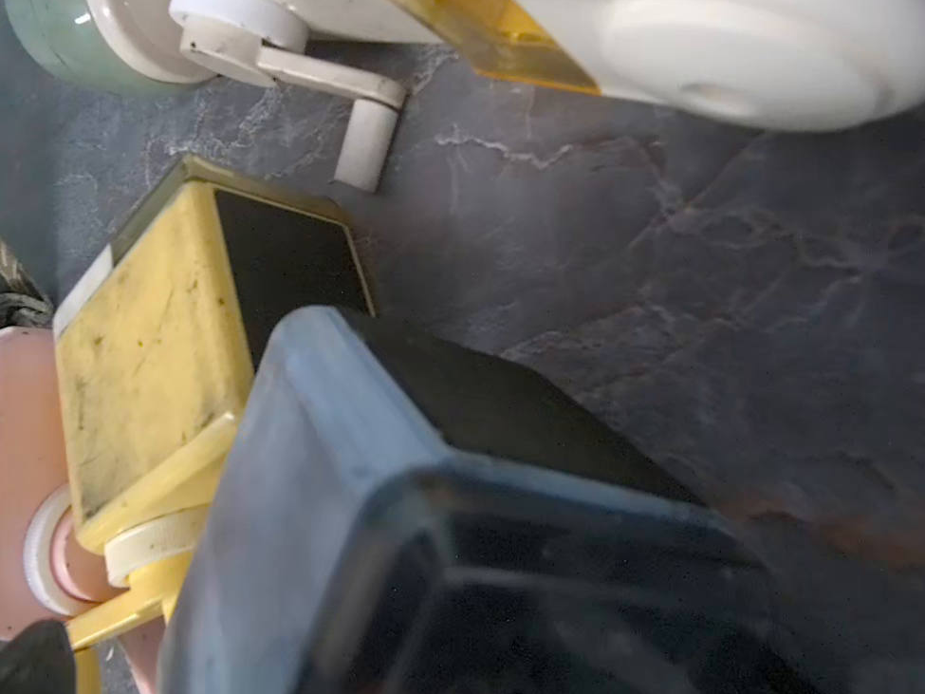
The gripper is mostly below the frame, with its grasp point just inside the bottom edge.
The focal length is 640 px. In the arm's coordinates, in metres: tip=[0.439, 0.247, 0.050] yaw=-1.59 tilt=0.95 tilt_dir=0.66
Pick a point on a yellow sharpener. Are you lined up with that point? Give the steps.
Yellow sharpener: at (234, 251)
Going straight down, the gripper lands at: (520, 631)
Error right in the picture ≈ -0.038 m
Error up in the picture ≈ 0.068 m
Picture right, in the arm's axes = (cos(yaw), sin(yaw)) = (cos(-1.59), sin(-1.59)) = (-0.019, -1.000)
Picture up, in the arm's axes = (-sin(yaw), cos(yaw)) = (1.000, -0.019)
Move = error right × picture right + error up × picture up = -0.038 × (-0.019, -1.000) + 0.068 × (1.000, -0.019) = (0.069, 0.037) m
New position = tip + move = (0.439, 0.247) + (0.069, 0.037) = (0.508, 0.284) m
Length of the move = √(0.069² + 0.037²) = 0.078 m
Lined up (within 0.02 m)? 0.078 ≥ 0.02, so no
